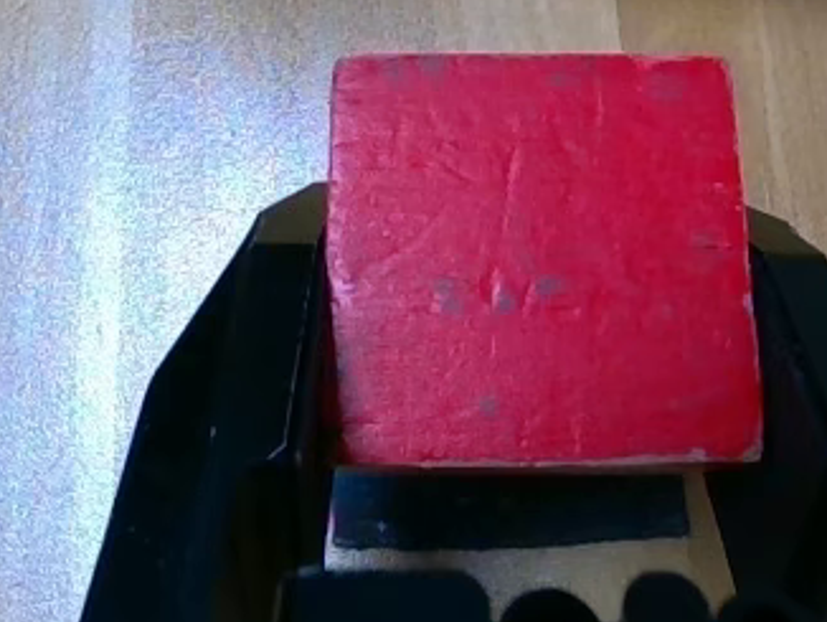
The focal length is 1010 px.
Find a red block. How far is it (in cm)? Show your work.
Pixel: (536, 234)
Edges: (328, 261), (747, 261)
Apparent span = 747 - 328 = 419 px
Real span ≈ 4.3 cm
Depth = focal length * real span / apparent span = 1010 * 4.3 / 419 = 10.4 cm
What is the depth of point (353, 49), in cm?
16.1
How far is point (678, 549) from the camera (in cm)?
13.3
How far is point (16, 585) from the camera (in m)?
0.137
